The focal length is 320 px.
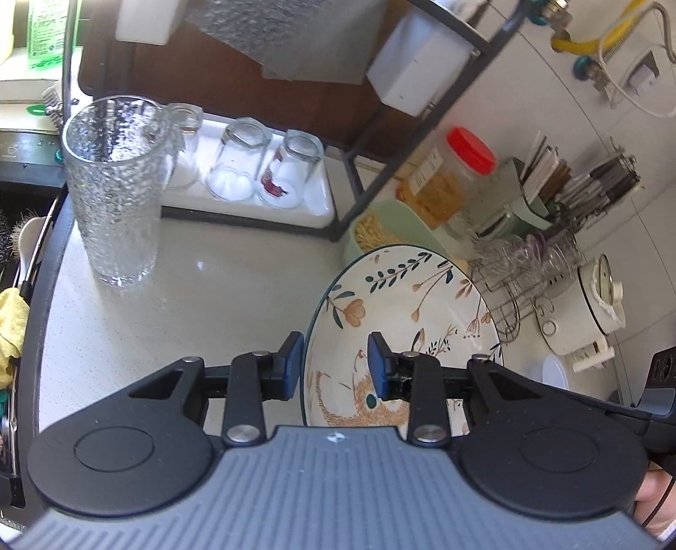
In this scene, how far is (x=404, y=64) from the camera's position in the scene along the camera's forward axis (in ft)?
0.721

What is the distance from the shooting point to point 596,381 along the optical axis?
646mm

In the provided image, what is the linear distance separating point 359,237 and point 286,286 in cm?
9.6

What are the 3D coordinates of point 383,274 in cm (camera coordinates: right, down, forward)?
(3.1, 0.6, 20.6)

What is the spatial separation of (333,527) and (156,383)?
64mm

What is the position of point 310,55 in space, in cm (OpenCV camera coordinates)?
(-2.0, -16.4, 20.8)

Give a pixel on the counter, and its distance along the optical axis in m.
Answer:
(203,305), 0.278 m

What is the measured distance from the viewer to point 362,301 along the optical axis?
200mm

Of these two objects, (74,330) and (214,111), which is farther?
(214,111)

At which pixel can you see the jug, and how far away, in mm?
[113,186], 152 mm

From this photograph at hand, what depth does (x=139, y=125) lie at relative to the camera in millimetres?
180

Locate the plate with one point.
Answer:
(405, 305)

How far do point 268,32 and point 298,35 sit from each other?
2.2 cm

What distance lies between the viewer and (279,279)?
0.332 metres

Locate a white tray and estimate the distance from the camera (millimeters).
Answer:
(317, 207), 393 millimeters

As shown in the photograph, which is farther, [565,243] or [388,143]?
[565,243]

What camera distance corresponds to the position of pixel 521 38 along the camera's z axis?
307 millimetres

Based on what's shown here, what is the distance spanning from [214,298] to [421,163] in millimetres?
387

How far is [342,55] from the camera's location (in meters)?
0.215

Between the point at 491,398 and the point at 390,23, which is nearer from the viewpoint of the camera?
the point at 491,398

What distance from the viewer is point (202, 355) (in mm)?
255
